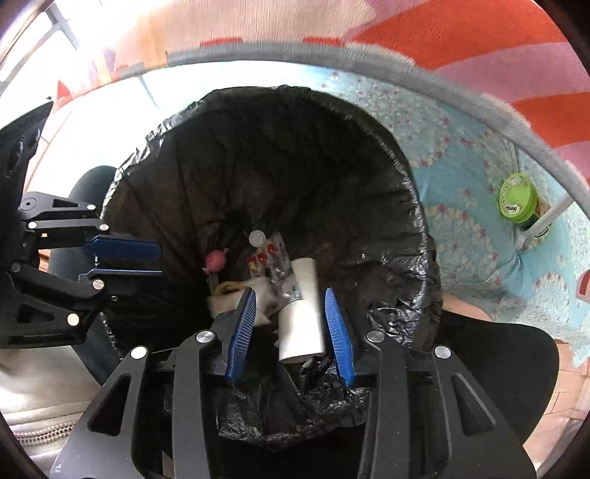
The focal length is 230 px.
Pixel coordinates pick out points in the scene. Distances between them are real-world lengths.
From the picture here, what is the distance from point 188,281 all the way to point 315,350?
15.8cm

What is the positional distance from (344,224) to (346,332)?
144 millimetres

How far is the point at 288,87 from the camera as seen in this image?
122 millimetres

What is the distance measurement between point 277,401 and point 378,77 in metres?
0.181

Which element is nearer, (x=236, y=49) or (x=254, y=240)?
(x=236, y=49)

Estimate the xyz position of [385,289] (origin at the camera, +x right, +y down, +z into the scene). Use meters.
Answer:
(0.050, 0.027, 0.116)

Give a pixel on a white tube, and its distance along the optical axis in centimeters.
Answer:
(302,313), 19.9 centimeters

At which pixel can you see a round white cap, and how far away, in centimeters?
(257, 238), 27.4 centimeters

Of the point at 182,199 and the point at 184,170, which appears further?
the point at 182,199

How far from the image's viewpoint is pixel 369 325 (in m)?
0.082

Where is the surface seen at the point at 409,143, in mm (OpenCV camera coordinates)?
(160, -136, 268)

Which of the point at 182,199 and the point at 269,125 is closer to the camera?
the point at 269,125

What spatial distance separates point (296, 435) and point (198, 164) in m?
0.201

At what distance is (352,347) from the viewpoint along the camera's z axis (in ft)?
0.235

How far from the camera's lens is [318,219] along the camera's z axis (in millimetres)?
237

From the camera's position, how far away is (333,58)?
0.208 feet

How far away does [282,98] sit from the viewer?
12.6cm

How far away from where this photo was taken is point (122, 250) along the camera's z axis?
125 millimetres

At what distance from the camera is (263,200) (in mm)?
260
